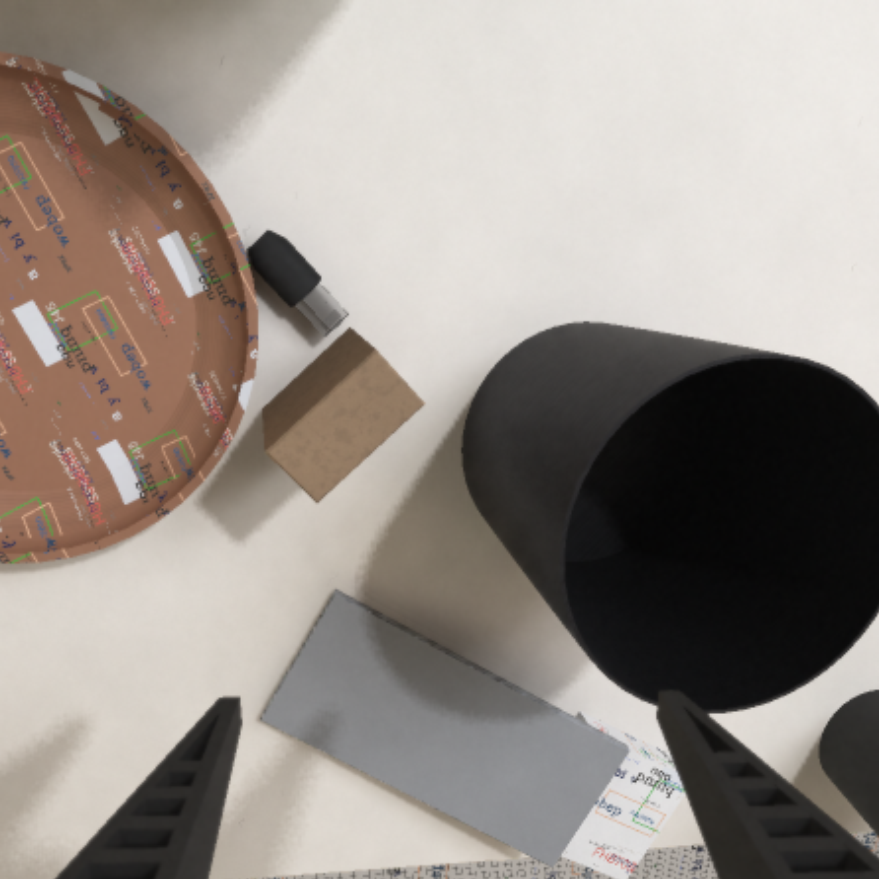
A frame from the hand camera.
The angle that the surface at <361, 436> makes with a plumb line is 90°.
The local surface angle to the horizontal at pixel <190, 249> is 26°.
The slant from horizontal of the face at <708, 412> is 88°.
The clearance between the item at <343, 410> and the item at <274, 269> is 0.2 in.
